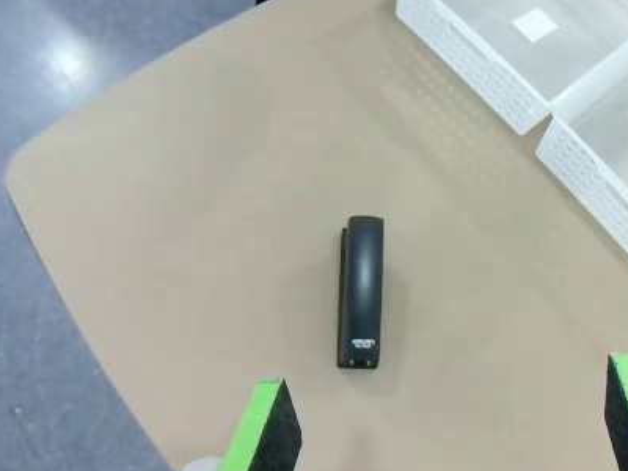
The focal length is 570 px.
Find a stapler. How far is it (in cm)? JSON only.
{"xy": [361, 294], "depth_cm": 42.1}
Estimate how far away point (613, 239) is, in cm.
53.5
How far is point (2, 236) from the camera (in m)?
1.29
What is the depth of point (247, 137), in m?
0.51
